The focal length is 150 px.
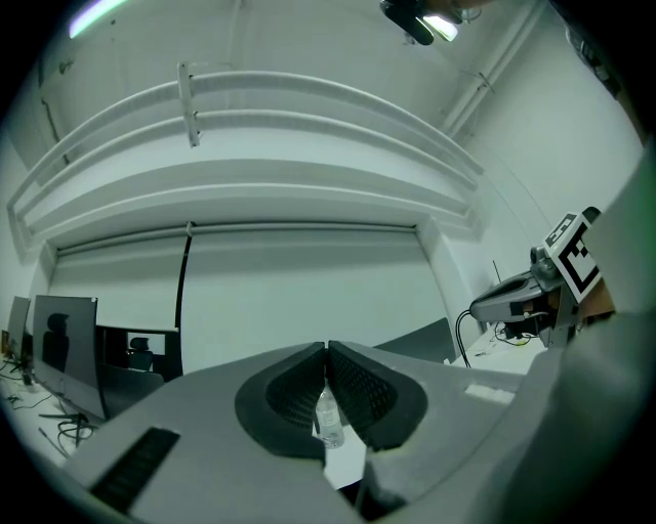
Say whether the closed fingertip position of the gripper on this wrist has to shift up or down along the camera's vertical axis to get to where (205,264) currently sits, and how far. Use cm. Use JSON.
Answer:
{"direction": "up", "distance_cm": 5.1}

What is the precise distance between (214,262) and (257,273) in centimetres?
25.2

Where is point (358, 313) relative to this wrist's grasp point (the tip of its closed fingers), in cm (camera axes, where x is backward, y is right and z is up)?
(-72.6, 15.8, -22.4)

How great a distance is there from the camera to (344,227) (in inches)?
42.03

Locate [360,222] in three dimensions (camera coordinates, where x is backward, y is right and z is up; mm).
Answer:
(-1127, 238, 311)

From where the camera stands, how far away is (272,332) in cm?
67.6

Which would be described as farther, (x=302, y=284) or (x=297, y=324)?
(x=302, y=284)

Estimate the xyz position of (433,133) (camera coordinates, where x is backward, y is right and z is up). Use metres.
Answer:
(-0.722, 0.686, 0.859)

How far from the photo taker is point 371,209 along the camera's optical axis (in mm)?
1025

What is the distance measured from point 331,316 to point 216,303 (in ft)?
1.914

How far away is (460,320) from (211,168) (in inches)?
76.75

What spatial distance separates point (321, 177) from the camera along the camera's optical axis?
0.937 meters

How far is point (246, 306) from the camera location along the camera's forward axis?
69.1cm

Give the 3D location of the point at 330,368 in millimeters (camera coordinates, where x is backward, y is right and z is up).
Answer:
(-96, 2, -73)

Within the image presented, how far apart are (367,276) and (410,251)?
20.68 inches

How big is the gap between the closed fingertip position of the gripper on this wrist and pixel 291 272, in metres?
0.753

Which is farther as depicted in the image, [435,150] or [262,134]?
[435,150]

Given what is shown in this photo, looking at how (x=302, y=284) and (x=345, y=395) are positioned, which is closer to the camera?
(x=345, y=395)

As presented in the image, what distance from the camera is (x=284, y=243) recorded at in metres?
0.901

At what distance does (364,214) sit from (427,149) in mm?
1806

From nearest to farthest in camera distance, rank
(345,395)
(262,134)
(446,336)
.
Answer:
(345,395), (446,336), (262,134)

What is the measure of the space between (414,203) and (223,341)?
1.614 meters

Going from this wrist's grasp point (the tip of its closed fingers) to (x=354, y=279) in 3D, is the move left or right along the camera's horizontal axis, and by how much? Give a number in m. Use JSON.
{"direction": "right", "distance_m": 0.147}

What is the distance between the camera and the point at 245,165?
0.737 meters

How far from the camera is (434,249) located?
1175 millimetres

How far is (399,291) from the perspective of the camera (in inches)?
38.79

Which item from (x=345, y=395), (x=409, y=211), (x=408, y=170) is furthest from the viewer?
(x=408, y=170)
